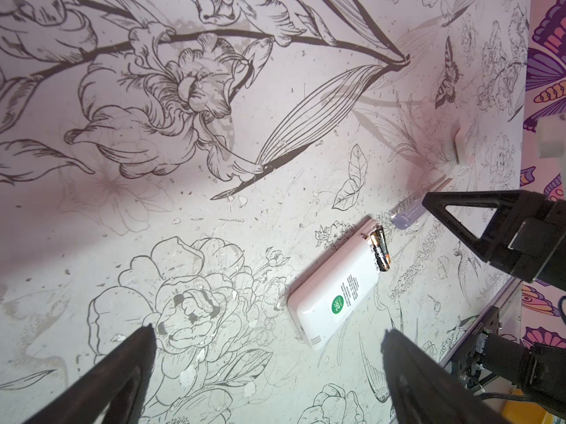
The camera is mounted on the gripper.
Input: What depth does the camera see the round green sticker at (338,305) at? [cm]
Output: 22.0 cm
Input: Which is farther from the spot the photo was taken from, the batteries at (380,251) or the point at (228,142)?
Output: the batteries at (380,251)
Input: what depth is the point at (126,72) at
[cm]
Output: 12.5 cm
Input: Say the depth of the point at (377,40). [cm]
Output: 24.5 cm
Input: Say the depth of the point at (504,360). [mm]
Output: 449 mm
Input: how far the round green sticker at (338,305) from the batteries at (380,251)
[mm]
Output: 73 mm
